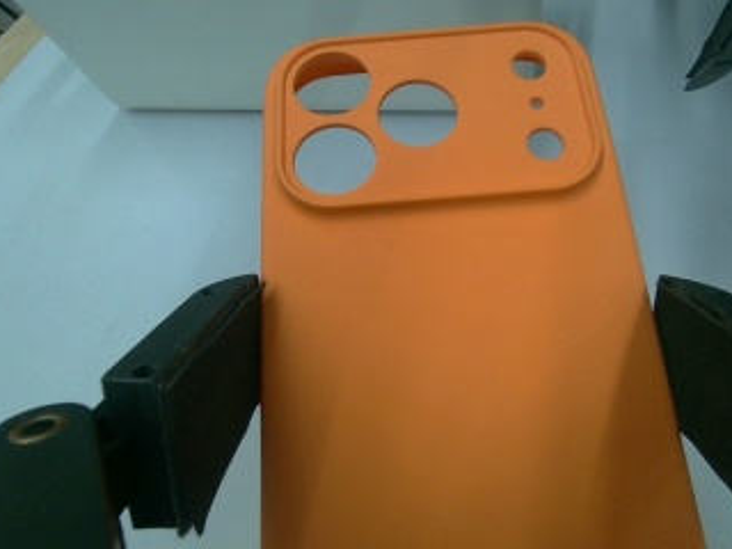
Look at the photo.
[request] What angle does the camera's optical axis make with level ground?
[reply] 57 degrees
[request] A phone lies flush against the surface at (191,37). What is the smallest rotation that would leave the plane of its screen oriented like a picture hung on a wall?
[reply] 2 degrees
